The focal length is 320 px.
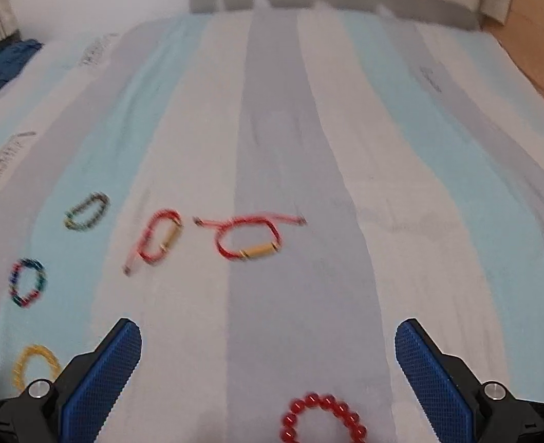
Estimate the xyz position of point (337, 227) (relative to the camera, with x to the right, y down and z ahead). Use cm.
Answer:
(7.5, 0.6, 35.8)

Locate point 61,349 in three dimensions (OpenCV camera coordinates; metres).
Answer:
(-0.216, 0.128, 0.253)

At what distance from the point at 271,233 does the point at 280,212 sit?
3.5 centimetres

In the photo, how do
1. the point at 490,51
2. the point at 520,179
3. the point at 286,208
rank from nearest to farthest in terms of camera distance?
1. the point at 286,208
2. the point at 520,179
3. the point at 490,51

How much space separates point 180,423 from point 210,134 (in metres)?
0.412

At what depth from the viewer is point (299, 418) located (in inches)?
8.94

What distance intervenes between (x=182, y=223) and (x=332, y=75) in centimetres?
50.9

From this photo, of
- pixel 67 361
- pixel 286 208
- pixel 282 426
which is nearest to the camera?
pixel 282 426

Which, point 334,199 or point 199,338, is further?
point 334,199

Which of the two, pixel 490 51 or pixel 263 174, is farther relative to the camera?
pixel 490 51

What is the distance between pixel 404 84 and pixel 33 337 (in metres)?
0.837

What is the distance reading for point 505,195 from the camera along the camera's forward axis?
39.2 cm

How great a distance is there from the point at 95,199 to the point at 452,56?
104.6 cm

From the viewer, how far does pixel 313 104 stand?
56.2cm

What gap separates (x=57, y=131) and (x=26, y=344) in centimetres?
46.8

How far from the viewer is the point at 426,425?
8.39 inches

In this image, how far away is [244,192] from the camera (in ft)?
1.295

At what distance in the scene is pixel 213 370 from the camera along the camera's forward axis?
25.2 cm

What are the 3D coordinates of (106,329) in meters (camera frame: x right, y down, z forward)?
(-0.166, 0.106, 0.271)

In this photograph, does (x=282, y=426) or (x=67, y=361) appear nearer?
(x=282, y=426)

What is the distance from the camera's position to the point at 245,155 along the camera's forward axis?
1.481 ft

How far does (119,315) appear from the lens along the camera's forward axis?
281 mm

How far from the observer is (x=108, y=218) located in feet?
1.190
